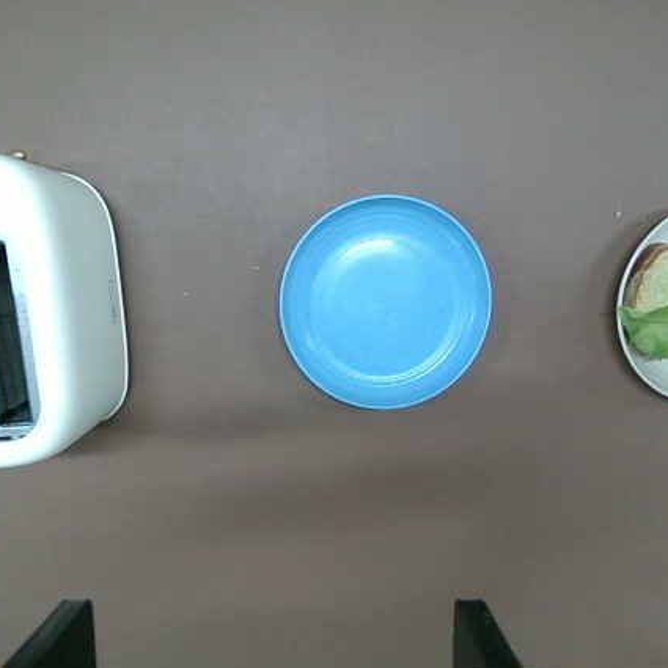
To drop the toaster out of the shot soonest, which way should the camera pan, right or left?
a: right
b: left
a
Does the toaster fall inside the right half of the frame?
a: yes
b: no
b
